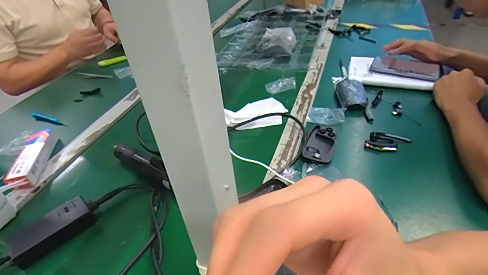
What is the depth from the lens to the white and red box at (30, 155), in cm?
60.1
